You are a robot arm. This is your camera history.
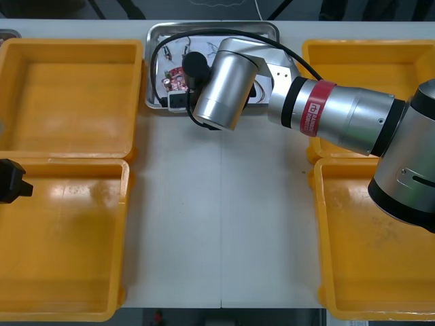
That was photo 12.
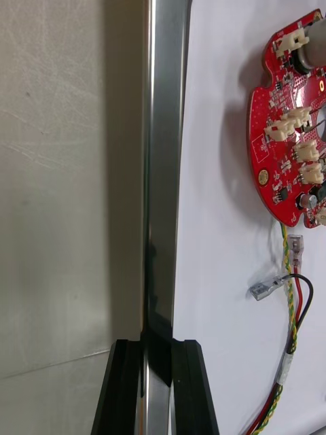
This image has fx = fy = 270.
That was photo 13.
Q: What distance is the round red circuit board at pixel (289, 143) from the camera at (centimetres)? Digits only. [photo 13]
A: 11.5
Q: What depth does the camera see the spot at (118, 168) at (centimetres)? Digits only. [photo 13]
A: 10.5
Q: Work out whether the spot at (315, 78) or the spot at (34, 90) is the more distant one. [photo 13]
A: spot at (315, 78)
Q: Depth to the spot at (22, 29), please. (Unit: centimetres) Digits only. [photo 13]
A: 8.2
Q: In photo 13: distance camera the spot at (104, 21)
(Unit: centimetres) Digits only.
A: 9.0
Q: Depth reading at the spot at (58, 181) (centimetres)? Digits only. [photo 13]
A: 9.8
